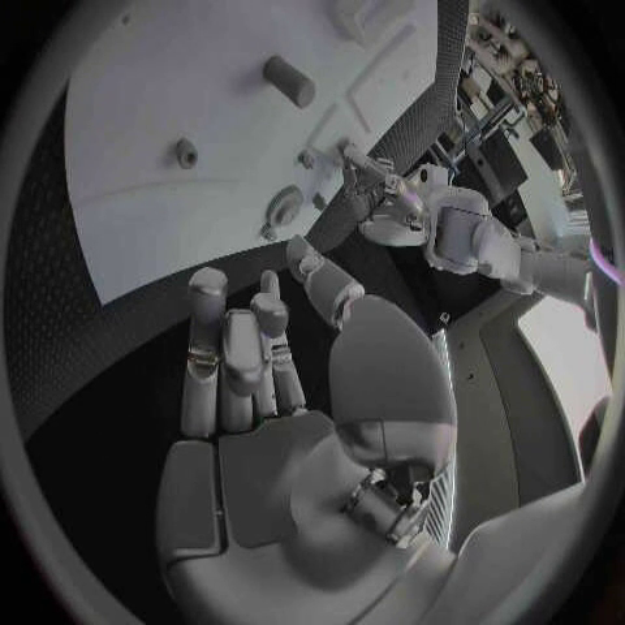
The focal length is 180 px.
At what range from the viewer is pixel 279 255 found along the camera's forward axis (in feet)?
1.277

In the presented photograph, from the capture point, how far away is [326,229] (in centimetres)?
47.6

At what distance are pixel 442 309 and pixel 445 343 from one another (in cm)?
44.4

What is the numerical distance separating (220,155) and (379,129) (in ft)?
0.859

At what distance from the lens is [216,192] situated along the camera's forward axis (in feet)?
0.458

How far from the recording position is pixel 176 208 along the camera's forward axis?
4.63 inches

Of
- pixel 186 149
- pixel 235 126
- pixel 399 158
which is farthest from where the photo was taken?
pixel 399 158

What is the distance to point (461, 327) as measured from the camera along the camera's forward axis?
2126 mm

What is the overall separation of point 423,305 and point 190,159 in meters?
3.082

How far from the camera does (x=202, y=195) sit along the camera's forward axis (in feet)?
0.426

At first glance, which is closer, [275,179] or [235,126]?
[235,126]

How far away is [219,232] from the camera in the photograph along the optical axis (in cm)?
18.7

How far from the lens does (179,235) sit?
141 mm

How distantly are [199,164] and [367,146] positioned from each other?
0.277 meters

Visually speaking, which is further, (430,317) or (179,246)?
(430,317)

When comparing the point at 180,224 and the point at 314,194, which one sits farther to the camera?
the point at 314,194

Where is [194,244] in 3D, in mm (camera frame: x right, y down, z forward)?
(-128, -62, 168)

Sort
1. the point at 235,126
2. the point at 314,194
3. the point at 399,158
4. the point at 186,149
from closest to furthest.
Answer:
the point at 186,149
the point at 235,126
the point at 314,194
the point at 399,158

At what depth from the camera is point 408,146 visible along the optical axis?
0.341 m

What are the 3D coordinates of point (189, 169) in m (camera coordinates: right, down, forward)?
(-0.085, -0.082, 0.093)

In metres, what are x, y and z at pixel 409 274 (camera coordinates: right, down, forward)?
(1.622, -0.487, 2.498)

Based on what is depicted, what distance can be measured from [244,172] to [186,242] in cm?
8.6

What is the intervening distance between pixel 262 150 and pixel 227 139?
4.3 centimetres
